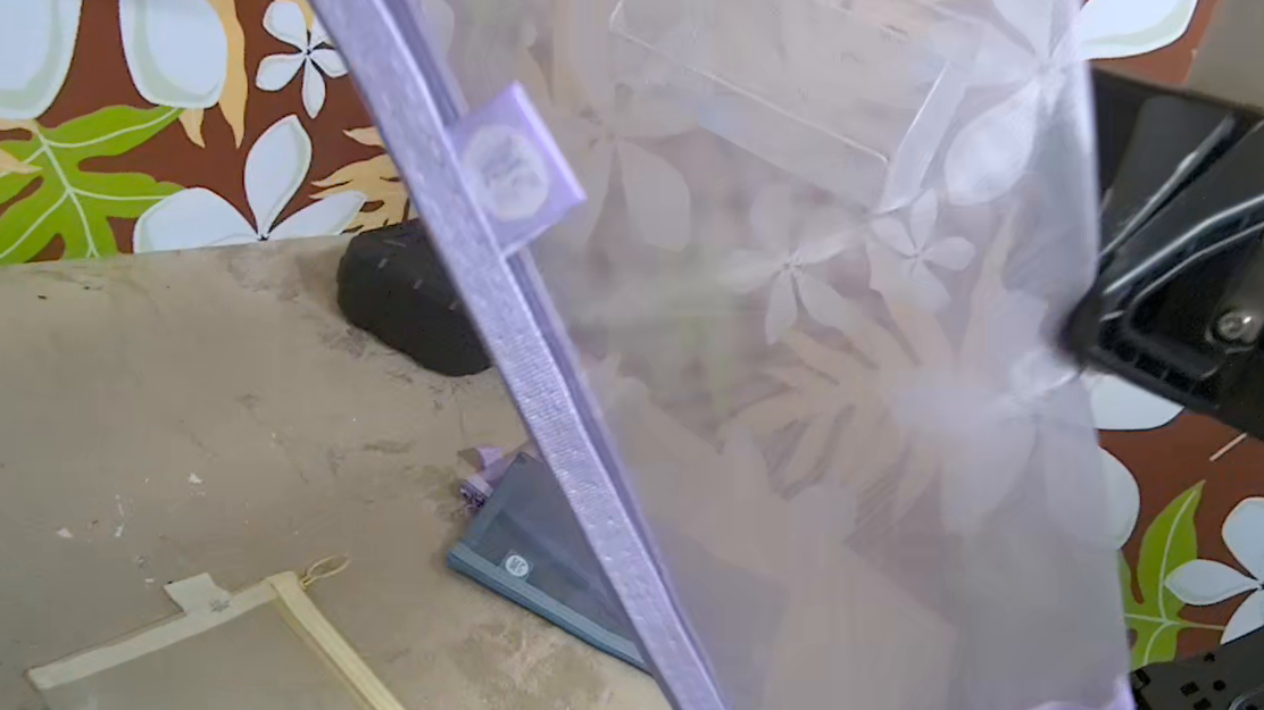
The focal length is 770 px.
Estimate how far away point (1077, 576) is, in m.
0.180
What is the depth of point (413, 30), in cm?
12.6
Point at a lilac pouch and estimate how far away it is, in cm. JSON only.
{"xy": [697, 18], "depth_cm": 12.9}
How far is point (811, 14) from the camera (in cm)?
12.9
